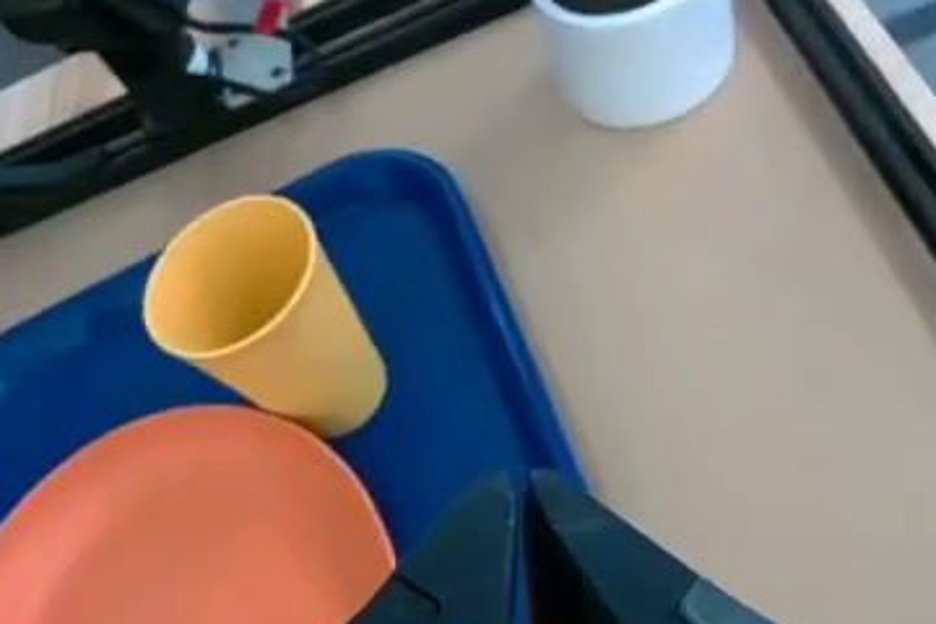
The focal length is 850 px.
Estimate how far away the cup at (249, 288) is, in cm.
40.6
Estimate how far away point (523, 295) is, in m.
0.46
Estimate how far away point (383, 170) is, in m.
0.50
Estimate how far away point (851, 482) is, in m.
0.36
